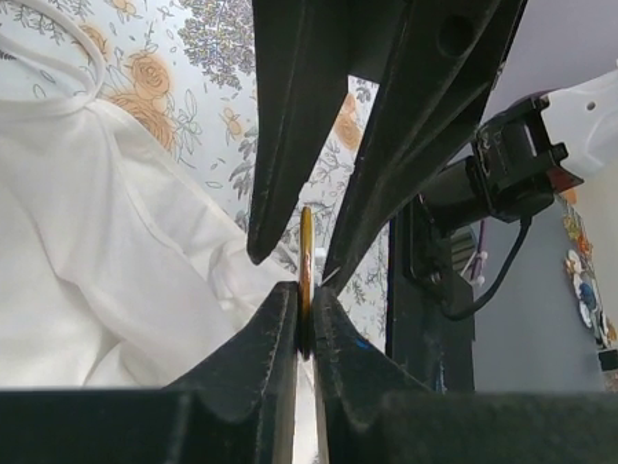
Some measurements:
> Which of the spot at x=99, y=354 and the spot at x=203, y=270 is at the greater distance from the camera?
spot at x=203, y=270
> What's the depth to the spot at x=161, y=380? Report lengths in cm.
24.0
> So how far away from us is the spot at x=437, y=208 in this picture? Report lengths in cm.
52.4
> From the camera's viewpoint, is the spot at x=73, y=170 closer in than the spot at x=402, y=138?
no
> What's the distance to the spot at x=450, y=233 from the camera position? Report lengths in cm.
54.2
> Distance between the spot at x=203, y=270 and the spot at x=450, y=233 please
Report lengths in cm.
30.9
